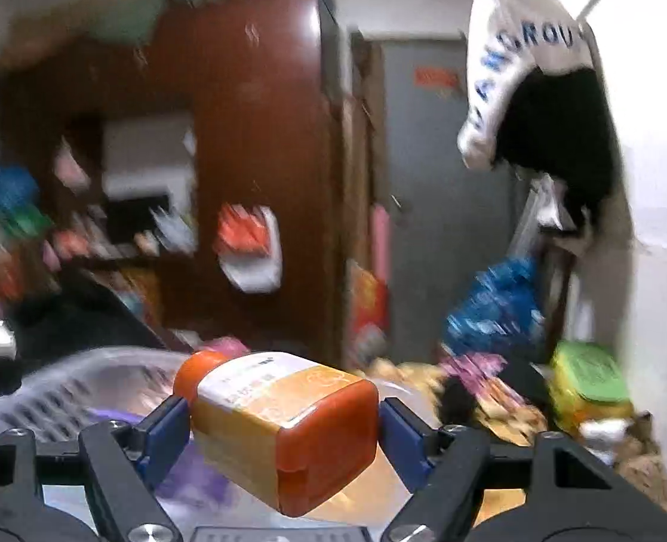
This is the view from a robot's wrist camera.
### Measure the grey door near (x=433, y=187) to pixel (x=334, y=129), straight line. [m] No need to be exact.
0.7 m.

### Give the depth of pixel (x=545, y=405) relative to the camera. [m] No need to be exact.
1.0 m.

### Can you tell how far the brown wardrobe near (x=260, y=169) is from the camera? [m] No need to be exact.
2.4 m.

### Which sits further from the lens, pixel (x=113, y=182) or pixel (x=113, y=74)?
Pixel (x=113, y=182).

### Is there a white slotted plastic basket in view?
Yes.

